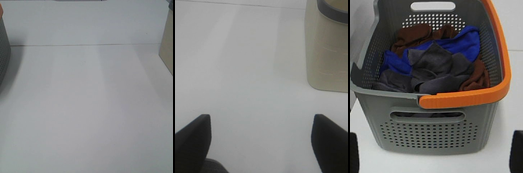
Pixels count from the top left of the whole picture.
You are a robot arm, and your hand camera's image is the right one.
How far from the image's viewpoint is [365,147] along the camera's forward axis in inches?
20.63

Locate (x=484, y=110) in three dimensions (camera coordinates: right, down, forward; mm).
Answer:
(75, 37, 399)

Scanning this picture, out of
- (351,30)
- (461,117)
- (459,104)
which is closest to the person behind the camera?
(459,104)

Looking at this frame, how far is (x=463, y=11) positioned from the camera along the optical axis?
65.4 centimetres

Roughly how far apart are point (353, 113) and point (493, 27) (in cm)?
36.5

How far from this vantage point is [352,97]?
64.5 cm

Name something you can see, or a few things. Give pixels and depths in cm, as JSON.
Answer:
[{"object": "charcoal-grey towel", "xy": [434, 68], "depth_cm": 52.5}, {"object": "grey basket", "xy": [384, 114], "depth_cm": 40.8}]

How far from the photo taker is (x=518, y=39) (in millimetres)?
786

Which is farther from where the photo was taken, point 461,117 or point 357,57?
point 357,57

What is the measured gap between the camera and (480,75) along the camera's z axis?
54.7 cm

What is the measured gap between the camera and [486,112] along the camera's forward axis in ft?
1.33

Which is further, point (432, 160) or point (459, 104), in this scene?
point (432, 160)

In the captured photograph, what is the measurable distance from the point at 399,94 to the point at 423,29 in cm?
34.8

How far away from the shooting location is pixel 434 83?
1.606 feet

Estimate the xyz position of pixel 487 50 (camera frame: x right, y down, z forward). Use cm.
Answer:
(11.5, -8.2, 57.5)

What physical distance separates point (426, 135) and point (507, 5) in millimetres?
690

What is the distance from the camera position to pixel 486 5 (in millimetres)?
574

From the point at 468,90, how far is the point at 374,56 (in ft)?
0.72
